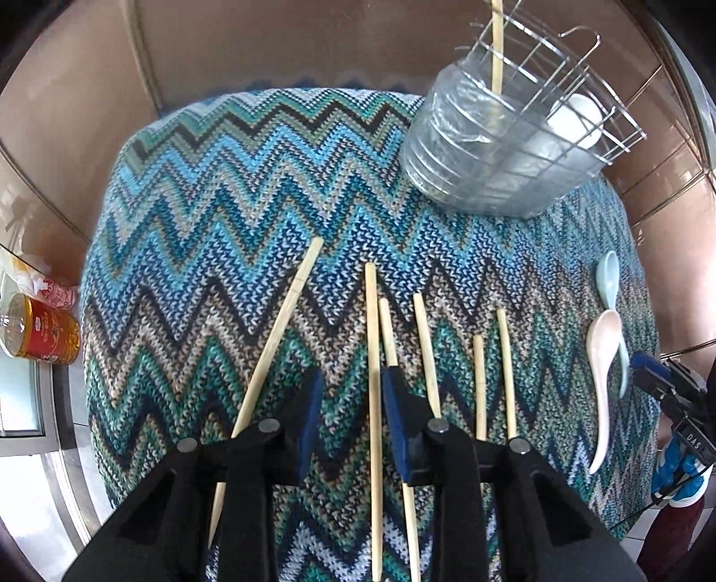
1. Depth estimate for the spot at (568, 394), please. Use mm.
about 181 mm
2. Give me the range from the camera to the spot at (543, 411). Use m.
about 0.172 m
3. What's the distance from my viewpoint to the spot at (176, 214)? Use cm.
about 16.2 cm
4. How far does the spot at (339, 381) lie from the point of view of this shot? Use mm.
about 156 mm
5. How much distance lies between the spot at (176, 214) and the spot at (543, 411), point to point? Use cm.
about 32.2 cm
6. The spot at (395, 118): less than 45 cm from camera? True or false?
true
